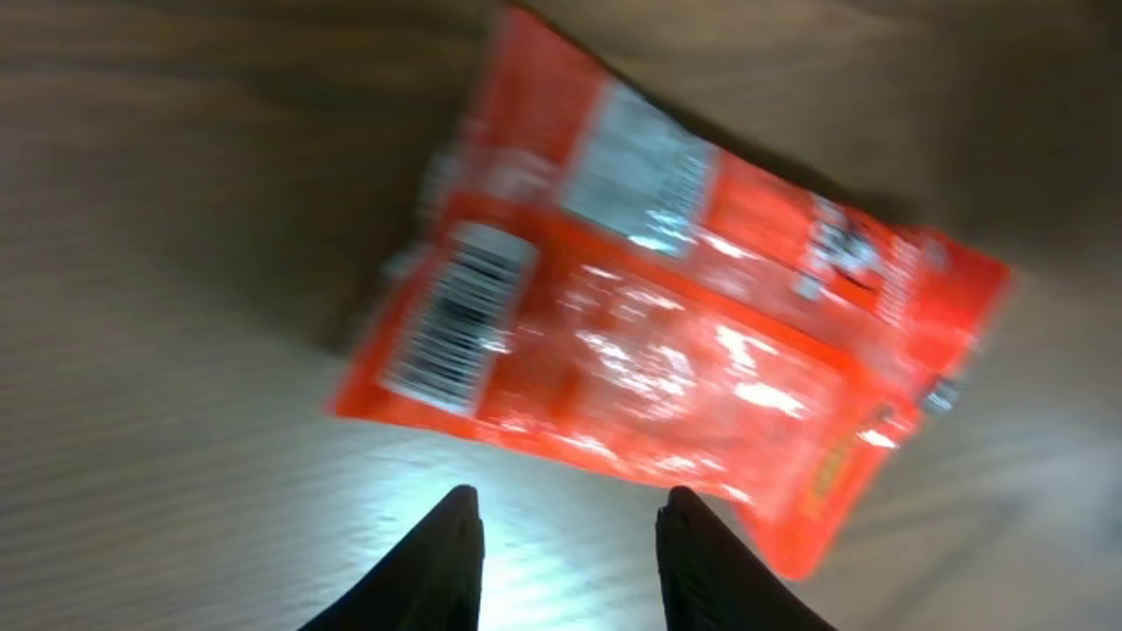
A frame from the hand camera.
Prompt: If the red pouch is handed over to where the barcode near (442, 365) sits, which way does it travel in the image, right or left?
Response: left

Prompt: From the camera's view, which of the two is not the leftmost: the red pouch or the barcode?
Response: the red pouch

